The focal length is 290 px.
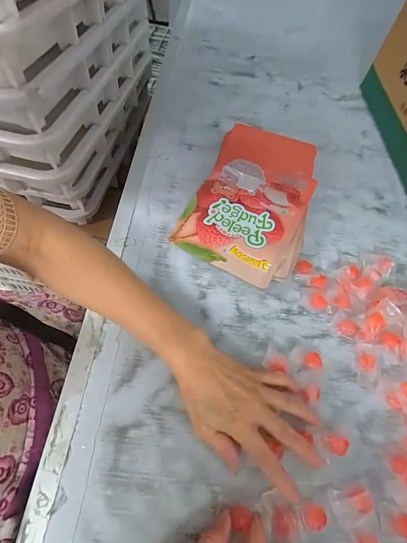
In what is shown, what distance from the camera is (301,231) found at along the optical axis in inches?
16.91

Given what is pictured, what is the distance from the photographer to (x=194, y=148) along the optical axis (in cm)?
55.0

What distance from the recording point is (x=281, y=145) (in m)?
0.523

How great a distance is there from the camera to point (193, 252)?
42.2 centimetres

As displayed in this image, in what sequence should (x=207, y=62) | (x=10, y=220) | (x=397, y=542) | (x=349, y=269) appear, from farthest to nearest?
(x=207, y=62) → (x=349, y=269) → (x=397, y=542) → (x=10, y=220)

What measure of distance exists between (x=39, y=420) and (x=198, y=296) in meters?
0.230

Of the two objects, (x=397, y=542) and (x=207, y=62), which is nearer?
(x=397, y=542)

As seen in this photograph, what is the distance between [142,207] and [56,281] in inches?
8.39

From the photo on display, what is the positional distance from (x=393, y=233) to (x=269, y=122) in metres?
0.331

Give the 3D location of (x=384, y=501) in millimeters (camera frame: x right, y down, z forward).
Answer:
(190, 242, 309)

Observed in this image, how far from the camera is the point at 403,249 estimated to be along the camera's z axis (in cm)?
46.8

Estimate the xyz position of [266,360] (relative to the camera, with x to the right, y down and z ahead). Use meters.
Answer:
(0.076, 0.106, 0.351)

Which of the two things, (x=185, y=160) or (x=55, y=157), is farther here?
(x=185, y=160)

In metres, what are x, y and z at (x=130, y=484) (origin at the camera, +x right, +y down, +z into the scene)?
(-0.074, 0.217, 0.300)

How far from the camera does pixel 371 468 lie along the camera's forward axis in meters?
0.326

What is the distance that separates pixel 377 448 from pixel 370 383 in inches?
2.73

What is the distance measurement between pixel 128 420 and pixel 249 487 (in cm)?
14.5

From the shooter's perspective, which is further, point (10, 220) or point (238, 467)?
point (238, 467)

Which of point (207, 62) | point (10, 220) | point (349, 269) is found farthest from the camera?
point (207, 62)

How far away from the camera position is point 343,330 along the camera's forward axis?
0.386 meters

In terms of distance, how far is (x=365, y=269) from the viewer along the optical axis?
428 millimetres

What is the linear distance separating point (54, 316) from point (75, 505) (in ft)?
0.794

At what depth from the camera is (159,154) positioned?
1.708ft
